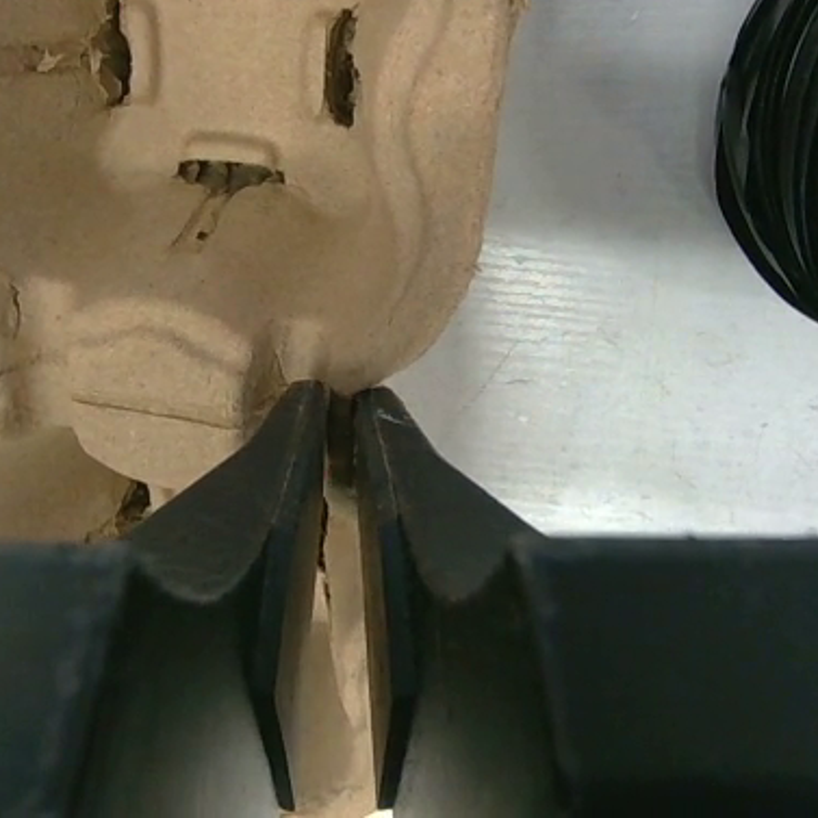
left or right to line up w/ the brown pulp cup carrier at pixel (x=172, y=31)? Left.
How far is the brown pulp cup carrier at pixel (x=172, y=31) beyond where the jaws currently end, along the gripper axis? Approximately 6.4 centimeters.
